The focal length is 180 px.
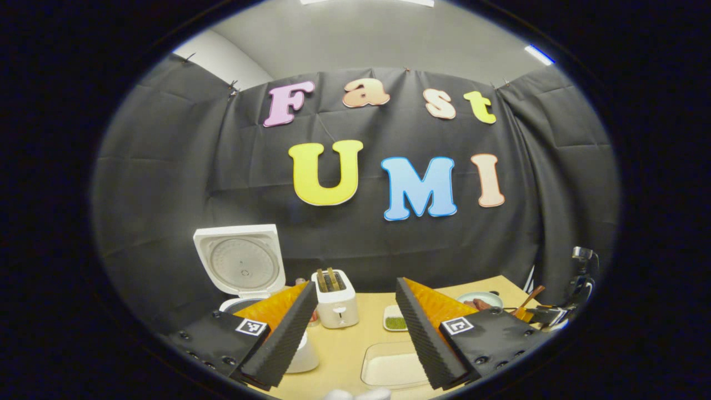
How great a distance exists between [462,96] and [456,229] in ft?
3.139

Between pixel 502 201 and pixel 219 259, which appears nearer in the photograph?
pixel 219 259

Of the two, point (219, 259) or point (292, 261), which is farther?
point (292, 261)

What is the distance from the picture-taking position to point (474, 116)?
0.790 metres

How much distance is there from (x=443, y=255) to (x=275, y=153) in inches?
42.07

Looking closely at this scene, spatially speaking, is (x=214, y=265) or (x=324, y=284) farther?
(x=324, y=284)

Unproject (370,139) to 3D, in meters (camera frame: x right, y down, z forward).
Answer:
(0.071, -0.360, 0.830)

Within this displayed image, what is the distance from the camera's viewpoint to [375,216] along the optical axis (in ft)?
2.701

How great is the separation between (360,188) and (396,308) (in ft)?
2.081

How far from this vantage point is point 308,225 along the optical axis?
83.2cm

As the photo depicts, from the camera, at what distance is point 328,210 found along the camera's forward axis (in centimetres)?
83.1

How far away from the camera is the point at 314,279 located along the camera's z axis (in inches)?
24.62

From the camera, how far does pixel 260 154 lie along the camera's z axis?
2.746 feet

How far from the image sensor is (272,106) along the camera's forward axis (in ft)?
2.799

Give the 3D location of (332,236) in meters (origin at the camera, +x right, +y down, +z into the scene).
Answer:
(-0.113, 0.183, 0.831)

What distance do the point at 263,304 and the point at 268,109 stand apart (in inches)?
45.38

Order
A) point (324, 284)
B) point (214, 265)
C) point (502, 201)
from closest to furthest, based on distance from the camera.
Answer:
1. point (214, 265)
2. point (324, 284)
3. point (502, 201)

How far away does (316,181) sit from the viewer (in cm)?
82.9

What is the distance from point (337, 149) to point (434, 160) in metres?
0.488

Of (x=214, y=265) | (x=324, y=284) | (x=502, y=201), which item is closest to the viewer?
(x=214, y=265)

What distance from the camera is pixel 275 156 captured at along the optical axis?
838 mm

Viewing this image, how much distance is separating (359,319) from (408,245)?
454 mm

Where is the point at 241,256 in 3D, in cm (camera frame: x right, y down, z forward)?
(-33.6, 18.0, 42.0)
